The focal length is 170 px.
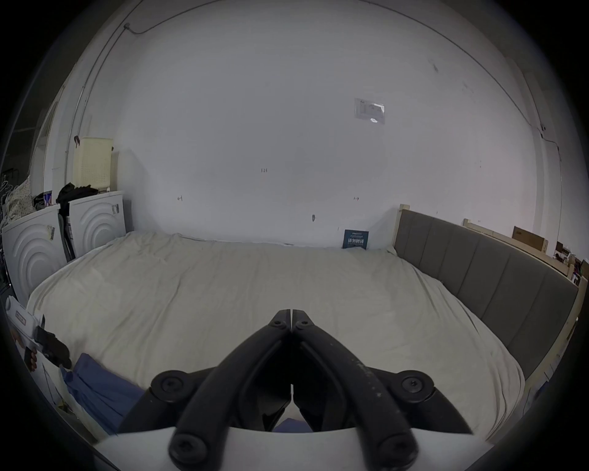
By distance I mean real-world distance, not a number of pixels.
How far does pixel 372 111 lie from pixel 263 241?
1.194m

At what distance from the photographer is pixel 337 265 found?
83.0 centimetres

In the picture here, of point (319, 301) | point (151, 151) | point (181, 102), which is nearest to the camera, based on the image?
point (319, 301)

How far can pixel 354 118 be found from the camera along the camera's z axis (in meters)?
0.947

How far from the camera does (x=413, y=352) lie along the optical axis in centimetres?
31.9

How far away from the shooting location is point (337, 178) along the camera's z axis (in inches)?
41.75

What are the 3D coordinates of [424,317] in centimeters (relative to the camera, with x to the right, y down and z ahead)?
(42.9, 26.9, 42.9)

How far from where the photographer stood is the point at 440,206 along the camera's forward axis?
1.083 meters

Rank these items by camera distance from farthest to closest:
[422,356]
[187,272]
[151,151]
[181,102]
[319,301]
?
[151,151] → [181,102] → [187,272] → [319,301] → [422,356]

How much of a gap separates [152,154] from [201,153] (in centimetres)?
51.4

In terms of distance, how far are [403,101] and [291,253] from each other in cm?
138.3

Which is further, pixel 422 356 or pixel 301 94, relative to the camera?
pixel 301 94

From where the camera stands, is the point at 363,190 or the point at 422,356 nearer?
the point at 422,356

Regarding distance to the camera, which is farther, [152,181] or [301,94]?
[152,181]

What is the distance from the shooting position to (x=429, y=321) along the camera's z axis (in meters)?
0.406

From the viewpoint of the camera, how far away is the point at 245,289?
0.582m

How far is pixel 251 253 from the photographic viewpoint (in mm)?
906

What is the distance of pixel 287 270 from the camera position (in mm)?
752

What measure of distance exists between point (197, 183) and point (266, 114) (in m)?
0.663

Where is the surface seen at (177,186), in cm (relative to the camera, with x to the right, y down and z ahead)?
(-86.9, -36.4, 107.4)

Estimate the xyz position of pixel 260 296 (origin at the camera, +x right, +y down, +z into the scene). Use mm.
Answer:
(-114, 201, 547)

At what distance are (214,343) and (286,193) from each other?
0.928 metres

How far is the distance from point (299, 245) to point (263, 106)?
0.975 meters
